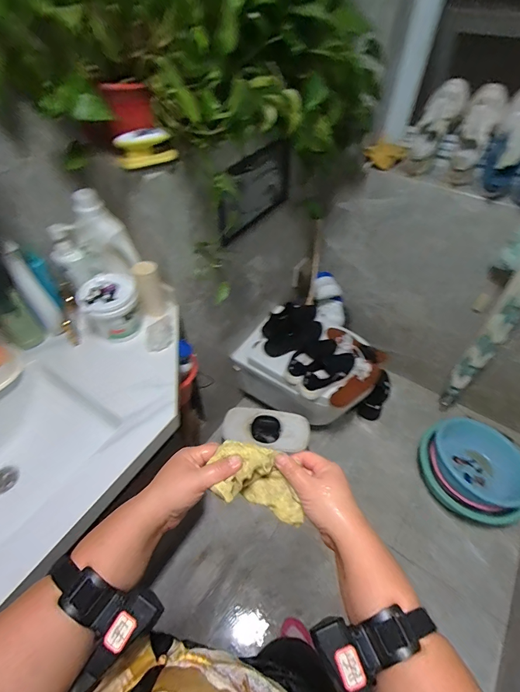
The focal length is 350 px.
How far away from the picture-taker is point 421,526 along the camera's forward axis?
4.303 feet

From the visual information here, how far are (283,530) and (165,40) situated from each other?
1.406 m

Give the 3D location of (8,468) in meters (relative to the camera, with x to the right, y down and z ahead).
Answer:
(-0.562, 0.273, 0.777)

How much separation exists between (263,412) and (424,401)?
2.708 feet

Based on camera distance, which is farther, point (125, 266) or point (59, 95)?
point (125, 266)

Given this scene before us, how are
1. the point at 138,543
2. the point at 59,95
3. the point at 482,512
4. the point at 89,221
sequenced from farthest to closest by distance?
the point at 482,512 > the point at 89,221 > the point at 59,95 > the point at 138,543

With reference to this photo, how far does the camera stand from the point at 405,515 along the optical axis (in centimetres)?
133.2

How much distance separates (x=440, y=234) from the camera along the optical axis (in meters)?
1.300

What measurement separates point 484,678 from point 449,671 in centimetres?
116.8

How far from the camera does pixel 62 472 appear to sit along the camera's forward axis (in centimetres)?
82.3

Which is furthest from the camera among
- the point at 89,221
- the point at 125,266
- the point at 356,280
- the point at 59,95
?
the point at 356,280

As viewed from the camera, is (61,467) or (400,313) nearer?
(61,467)

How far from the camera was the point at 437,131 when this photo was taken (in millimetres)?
1100

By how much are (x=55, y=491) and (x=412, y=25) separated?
5.437 feet

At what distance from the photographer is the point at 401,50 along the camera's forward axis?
1119 mm

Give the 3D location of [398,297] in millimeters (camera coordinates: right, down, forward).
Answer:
(623, -217, 1569)

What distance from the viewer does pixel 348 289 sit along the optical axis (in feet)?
5.382

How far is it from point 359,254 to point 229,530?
122.9cm

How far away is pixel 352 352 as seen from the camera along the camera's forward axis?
1.303 meters

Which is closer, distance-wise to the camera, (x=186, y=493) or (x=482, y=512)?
(x=186, y=493)

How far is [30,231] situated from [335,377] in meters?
0.943

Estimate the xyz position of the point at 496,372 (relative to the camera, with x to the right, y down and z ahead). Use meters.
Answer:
(0.968, 0.109, 1.422)

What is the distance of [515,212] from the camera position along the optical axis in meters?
1.097
